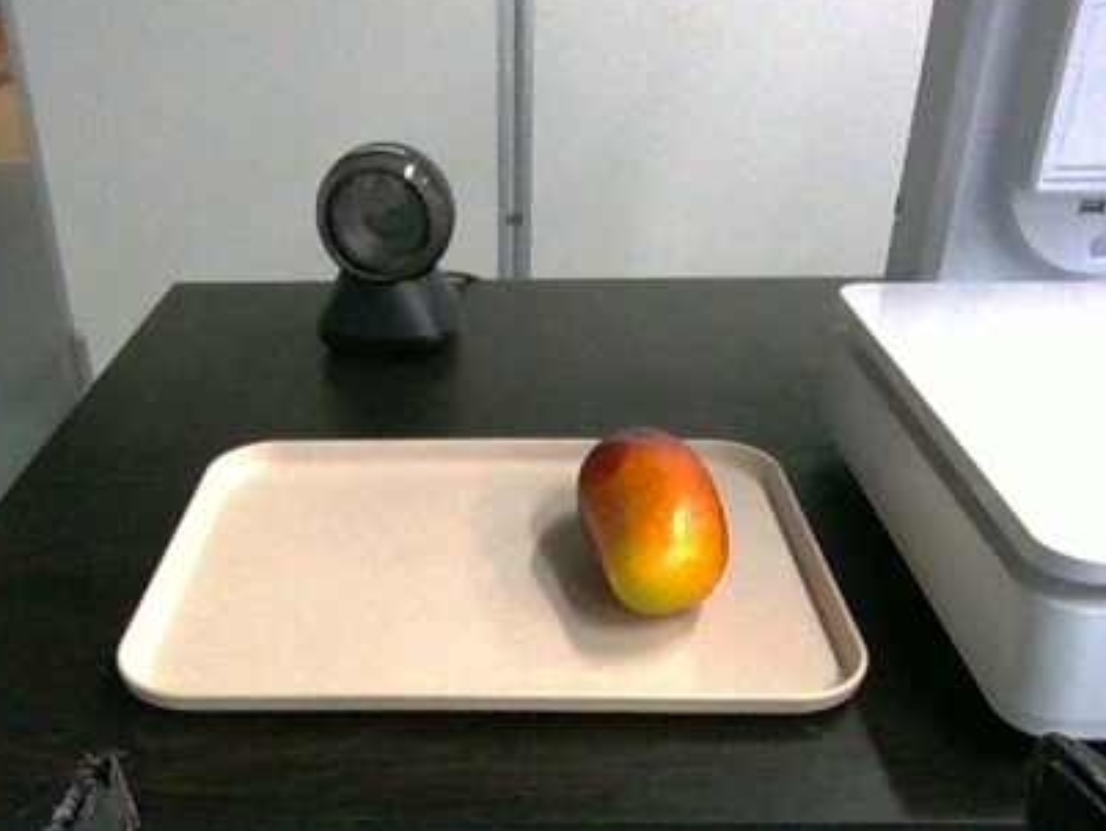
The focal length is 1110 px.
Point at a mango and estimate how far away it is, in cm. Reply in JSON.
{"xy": [650, 518], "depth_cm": 46.2}
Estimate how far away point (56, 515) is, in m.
0.57
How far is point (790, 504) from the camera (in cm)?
54.2
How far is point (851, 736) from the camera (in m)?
0.42
